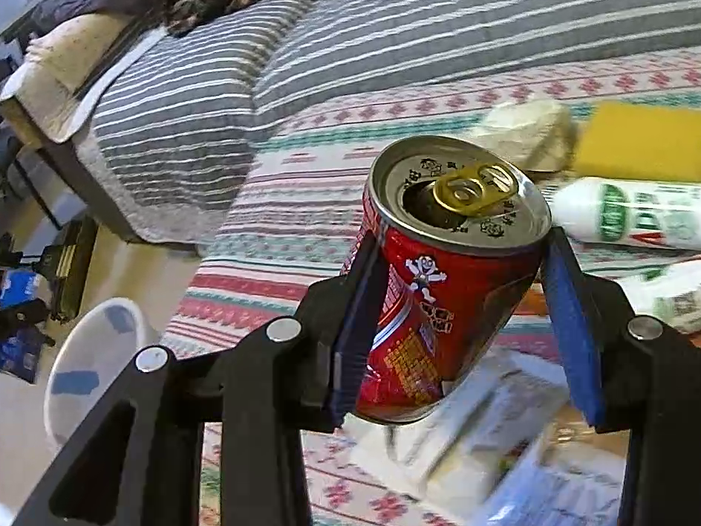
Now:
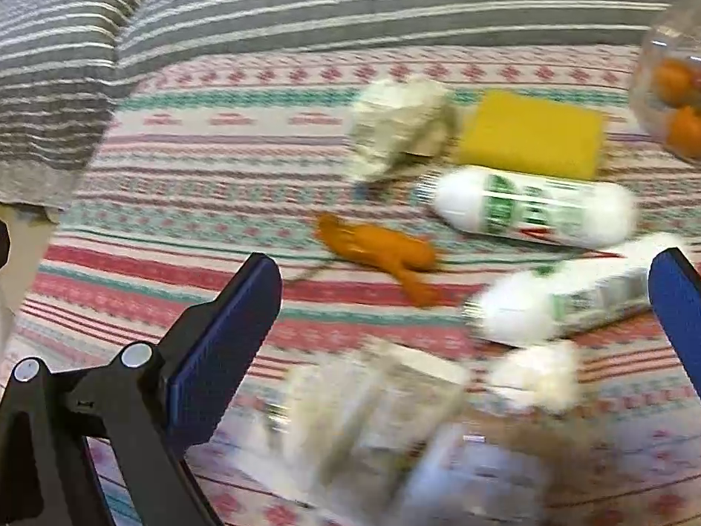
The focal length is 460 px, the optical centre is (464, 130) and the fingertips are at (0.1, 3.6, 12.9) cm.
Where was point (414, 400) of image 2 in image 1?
[523, 401]
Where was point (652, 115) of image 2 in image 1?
out of view
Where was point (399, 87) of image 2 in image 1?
[515, 108]
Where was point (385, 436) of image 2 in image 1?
[492, 435]
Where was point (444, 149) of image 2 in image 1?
[566, 164]
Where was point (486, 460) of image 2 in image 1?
[576, 458]
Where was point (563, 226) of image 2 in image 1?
[672, 230]
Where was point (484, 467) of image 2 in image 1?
[573, 465]
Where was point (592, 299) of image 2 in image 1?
[696, 300]
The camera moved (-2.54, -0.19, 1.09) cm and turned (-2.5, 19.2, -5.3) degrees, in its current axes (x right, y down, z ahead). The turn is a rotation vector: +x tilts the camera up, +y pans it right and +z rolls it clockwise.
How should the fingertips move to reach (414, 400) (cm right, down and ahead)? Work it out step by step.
In image 1: (523, 401)
Lens distortion: too large to triangulate
Depth ≈ 18.3 cm
Right of the camera ≈ -2.3 cm
Down from the camera ≈ 12.3 cm
From the fingertips = (right, down, depth) - fingertips = (-2.3, 12.3, 18.3) - (0.1, 3.6, 12.9) = (-2.4, 8.7, 5.4) cm
Is that point where the fingertips would close? no
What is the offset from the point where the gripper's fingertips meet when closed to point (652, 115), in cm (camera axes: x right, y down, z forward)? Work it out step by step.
In image 1: out of view, so can't triangulate
Depth ≈ 31.8 cm
Right of the camera ≈ 13.8 cm
Down from the camera ≈ -1.1 cm
From the fingertips = (right, down, depth) - fingertips = (13.8, -1.1, 31.8) - (0.1, 3.6, 12.9) = (13.7, -4.7, 18.9) cm
Is that point where the fingertips would close? no
